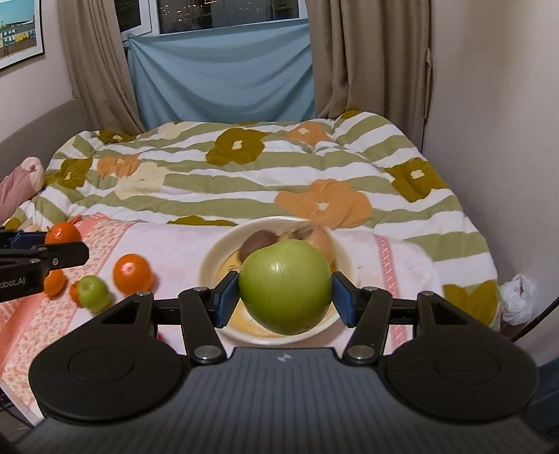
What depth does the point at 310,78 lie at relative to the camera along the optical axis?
1.36 m

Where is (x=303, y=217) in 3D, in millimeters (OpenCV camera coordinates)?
(56, 3, 723)

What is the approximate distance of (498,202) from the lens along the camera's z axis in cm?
69.9

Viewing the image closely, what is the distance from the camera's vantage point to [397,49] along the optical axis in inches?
40.57

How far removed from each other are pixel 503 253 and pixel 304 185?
0.76 meters

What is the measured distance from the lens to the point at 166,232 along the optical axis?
0.43m

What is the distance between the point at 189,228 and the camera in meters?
0.45

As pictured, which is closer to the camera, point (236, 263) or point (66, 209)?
point (236, 263)

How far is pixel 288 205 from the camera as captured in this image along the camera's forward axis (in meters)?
0.76

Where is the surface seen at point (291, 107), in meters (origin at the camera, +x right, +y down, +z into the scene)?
(0.050, -0.653, 1.480)

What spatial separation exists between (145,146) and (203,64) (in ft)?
1.99

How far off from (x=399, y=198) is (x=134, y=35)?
5.760 ft

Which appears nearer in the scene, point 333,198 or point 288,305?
point 288,305

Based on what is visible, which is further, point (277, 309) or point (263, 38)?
point (263, 38)

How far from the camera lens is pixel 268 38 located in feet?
4.01

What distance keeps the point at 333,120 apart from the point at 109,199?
44.22 inches

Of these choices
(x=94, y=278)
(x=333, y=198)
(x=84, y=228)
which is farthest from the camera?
(x=333, y=198)

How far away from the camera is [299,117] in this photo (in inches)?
59.43

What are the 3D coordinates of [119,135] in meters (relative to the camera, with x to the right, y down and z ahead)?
(-1.032, -0.506, 1.351)

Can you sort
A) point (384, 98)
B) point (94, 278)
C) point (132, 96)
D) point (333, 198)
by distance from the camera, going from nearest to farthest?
1. point (94, 278)
2. point (333, 198)
3. point (384, 98)
4. point (132, 96)

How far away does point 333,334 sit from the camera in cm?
27.6

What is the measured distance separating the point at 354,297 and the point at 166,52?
67.80 inches

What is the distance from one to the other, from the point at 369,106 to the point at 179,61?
1138 mm
